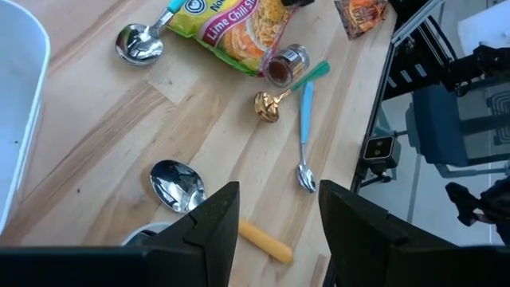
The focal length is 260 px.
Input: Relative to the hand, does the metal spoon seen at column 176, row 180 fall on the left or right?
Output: left
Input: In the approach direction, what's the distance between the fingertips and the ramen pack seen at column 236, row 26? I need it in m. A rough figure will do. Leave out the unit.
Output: 0.20
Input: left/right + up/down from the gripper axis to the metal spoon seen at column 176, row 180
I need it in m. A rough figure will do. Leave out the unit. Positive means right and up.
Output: -0.08, -0.05
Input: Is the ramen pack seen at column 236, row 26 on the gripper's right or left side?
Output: left
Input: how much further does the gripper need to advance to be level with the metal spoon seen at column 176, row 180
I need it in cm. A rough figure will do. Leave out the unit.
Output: 11
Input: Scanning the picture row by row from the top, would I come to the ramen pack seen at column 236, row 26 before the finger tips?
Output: yes
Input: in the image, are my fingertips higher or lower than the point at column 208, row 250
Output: higher
